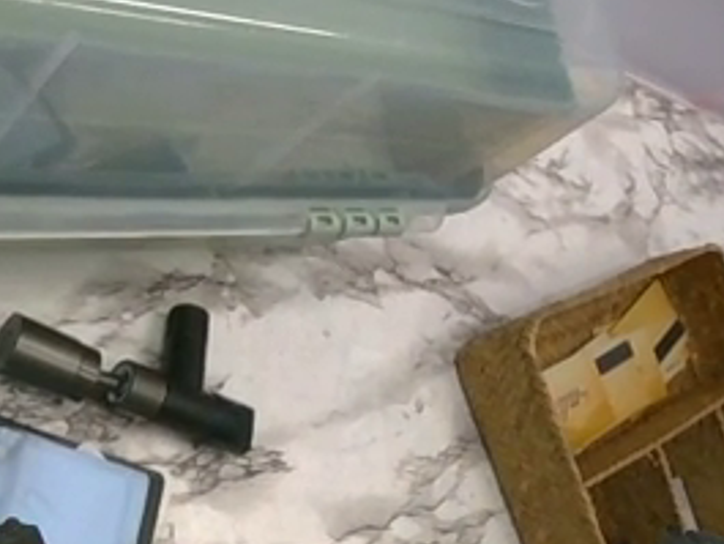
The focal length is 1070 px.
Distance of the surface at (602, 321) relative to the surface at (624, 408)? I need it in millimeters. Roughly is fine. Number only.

65

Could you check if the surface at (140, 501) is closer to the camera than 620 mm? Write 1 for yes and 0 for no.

1

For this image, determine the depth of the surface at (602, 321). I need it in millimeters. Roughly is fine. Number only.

758

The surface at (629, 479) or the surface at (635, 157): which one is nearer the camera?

surface at (629, 479)

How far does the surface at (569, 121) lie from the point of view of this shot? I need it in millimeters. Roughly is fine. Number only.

464

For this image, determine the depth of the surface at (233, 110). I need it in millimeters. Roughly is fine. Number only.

366

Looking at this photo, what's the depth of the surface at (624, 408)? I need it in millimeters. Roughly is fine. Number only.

736

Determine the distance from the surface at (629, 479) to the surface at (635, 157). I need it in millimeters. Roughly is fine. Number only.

288

